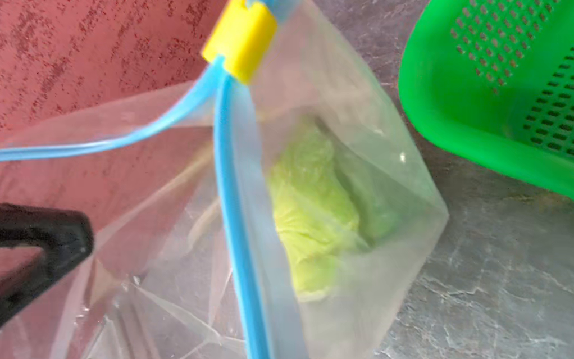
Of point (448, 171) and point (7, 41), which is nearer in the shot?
point (448, 171)

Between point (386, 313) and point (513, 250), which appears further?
point (386, 313)

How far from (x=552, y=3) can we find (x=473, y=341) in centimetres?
23.1

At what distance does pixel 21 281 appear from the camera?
4.78 inches

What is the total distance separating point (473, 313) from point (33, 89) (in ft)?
1.651

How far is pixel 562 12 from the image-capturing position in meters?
0.293

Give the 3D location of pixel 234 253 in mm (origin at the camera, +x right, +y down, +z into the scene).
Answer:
(-13, 17, 91)

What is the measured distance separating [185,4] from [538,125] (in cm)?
42.9

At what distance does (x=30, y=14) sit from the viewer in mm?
411

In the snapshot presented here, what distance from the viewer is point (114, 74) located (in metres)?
0.486

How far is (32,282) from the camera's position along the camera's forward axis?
12.3 centimetres

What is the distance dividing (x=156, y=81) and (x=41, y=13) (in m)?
0.152

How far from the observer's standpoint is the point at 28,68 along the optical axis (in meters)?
0.427

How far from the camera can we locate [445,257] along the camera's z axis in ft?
0.970

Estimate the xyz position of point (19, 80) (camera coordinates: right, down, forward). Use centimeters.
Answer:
(-31.9, -11.0, 42.7)

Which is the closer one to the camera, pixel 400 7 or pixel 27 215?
pixel 27 215

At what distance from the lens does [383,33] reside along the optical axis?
1.385 feet
